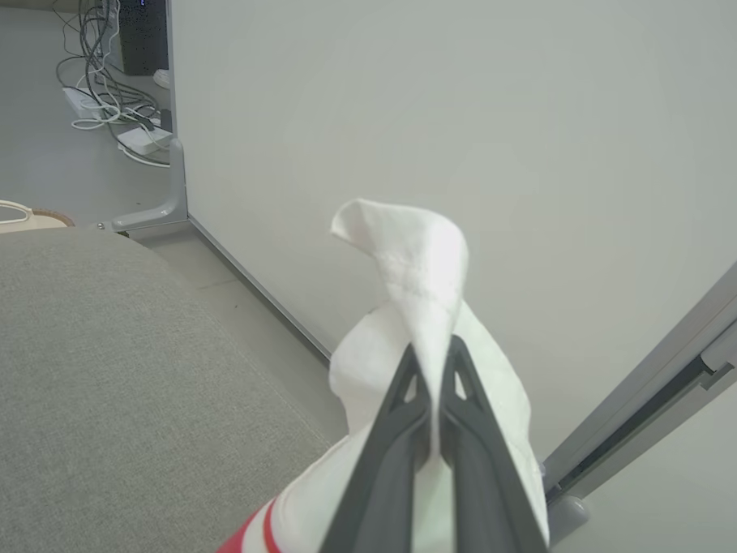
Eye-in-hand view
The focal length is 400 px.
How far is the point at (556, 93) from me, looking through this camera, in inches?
14.6 inches
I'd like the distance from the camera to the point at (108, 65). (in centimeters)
169.7 centimeters
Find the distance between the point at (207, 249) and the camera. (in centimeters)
97.6 centimeters
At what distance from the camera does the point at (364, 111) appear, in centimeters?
56.1 centimeters
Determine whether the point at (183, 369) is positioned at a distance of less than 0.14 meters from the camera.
no
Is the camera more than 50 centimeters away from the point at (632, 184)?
no
